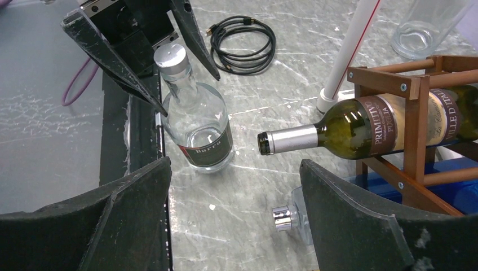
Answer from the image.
**Question:** How far should the end effector advance along its axis to be level with the gold-foiled bottle?
A. 9.7cm B. 5.0cm C. 36.9cm D. 18.9cm
**Answer:** A.

**Question:** Align with the white pipe at pixel (327, 96): left or right?
A. left B. right
**Answer:** B.

**Question:** How far is it, along the gripper's heading, from the fingertips to the white pipe at pixel (327, 96)?
A. 25.2cm B. 17.0cm
**Answer:** A.

